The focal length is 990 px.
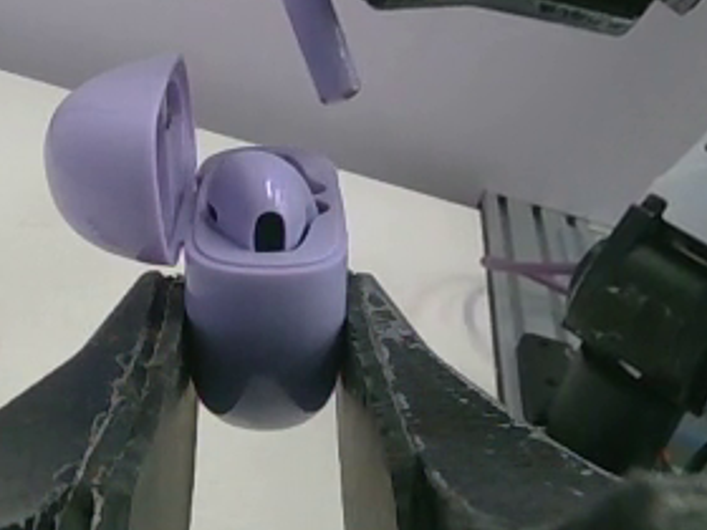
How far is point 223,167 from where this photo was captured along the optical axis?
0.403ft

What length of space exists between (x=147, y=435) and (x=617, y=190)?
78.4 centimetres

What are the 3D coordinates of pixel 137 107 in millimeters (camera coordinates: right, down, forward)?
(-26, -19, 117)

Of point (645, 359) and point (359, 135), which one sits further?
point (359, 135)

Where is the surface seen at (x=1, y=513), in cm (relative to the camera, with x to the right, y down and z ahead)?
(-2.2, 1.6, 6.2)

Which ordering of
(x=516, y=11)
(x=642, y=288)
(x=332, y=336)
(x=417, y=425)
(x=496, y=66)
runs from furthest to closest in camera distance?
(x=496, y=66), (x=642, y=288), (x=516, y=11), (x=332, y=336), (x=417, y=425)

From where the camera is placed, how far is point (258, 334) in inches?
4.64

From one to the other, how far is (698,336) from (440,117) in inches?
14.71

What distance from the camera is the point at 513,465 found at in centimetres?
8.0

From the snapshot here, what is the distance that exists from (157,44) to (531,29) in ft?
0.973

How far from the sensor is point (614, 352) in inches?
19.73

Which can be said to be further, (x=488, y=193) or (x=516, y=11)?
(x=488, y=193)

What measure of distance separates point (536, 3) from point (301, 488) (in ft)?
1.196

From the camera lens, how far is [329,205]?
0.127m

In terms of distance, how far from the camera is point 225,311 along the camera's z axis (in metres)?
0.117

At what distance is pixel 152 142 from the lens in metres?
0.114

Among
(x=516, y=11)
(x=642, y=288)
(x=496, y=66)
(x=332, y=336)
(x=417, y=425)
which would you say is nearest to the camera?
(x=417, y=425)

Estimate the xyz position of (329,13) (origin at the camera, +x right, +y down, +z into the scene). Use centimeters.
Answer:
(-0.3, -3.3, 12.9)

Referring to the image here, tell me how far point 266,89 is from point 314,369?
697mm

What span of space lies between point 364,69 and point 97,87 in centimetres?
68.0

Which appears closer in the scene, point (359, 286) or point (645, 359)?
point (359, 286)

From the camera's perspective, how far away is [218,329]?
11.9 cm

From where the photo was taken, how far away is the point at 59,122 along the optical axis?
0.120m
